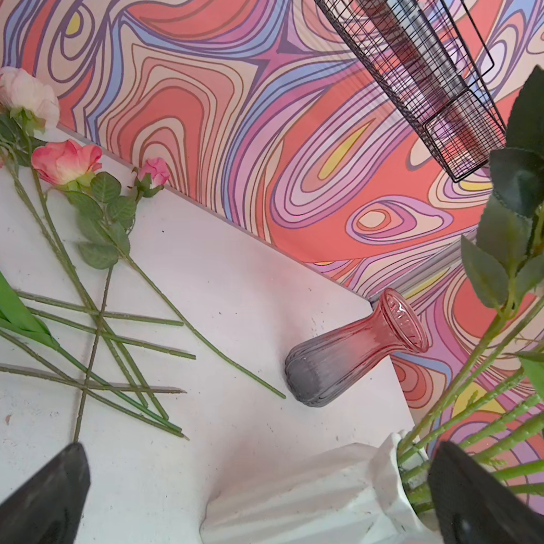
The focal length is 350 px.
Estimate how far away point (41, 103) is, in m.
0.495
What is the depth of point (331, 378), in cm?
55.2
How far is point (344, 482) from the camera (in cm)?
27.5
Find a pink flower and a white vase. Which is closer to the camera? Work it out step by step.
Pink flower: at (63, 161), depth ≈ 44.9 cm
White vase: at (320, 515), depth ≈ 27.8 cm
Depths: 27.8 < 44.9
Closer to the camera: white vase
